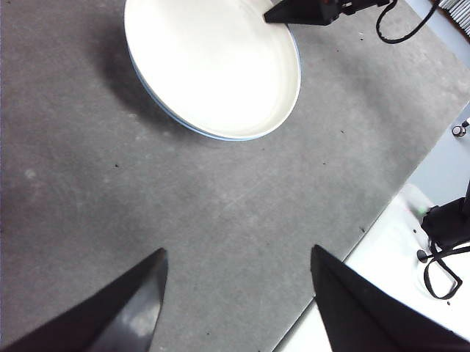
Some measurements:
If I wanted my jaws lined up with the blue plate at column 175, row 116, how far would I slide sideways?
=> left: 7.1 centimetres
lateral delta fingertips to the white plate at column 214, row 66
=> left: 3.4 centimetres
How far forward, along the gripper's axis, is the blue plate at column 175, row 116 from the tips of the jaws?
=> 25.2 centimetres
